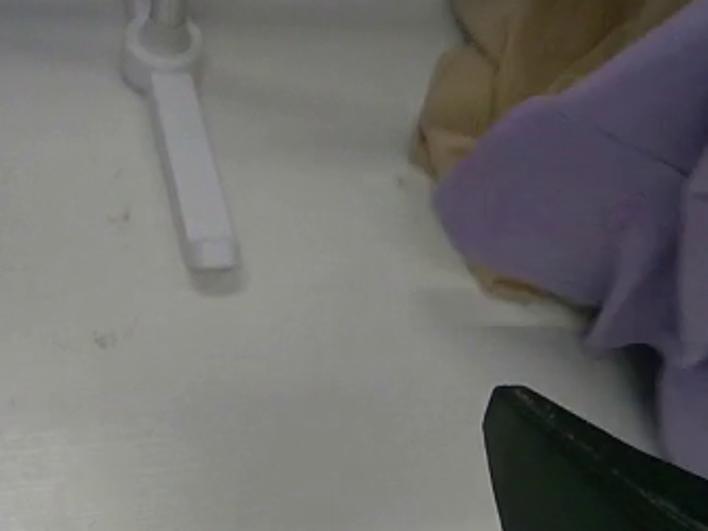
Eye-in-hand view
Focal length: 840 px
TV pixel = Not in this picture
the point at [9, 256] z-depth = 483 mm
camera range to the tan garment at pixel [549, 15] = 673 mm
